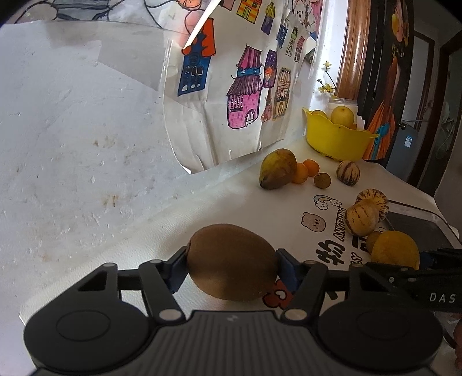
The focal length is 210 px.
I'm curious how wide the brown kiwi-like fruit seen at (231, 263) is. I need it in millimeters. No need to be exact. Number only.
54
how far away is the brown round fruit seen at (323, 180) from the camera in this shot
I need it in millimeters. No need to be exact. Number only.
326
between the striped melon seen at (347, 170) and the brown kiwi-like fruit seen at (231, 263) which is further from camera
striped melon
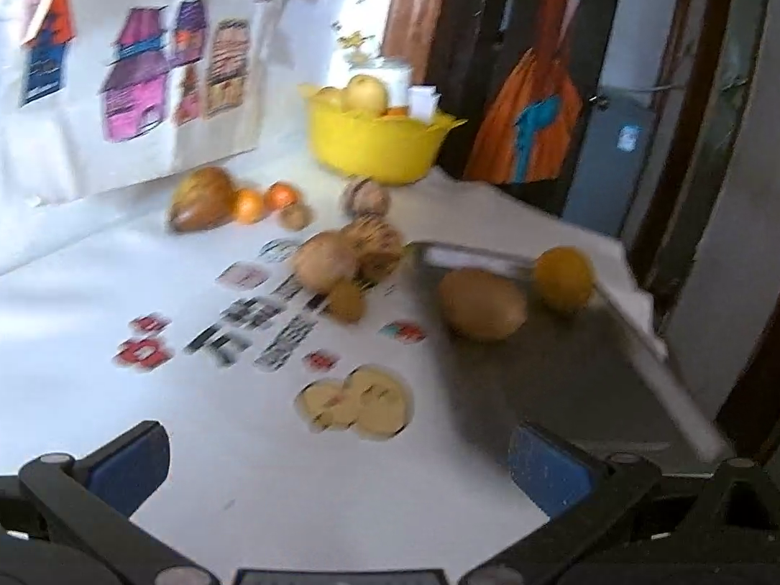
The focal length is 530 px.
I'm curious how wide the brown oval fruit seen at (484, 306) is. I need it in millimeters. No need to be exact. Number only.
65
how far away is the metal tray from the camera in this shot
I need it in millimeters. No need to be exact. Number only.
352
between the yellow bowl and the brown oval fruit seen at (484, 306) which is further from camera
yellow bowl
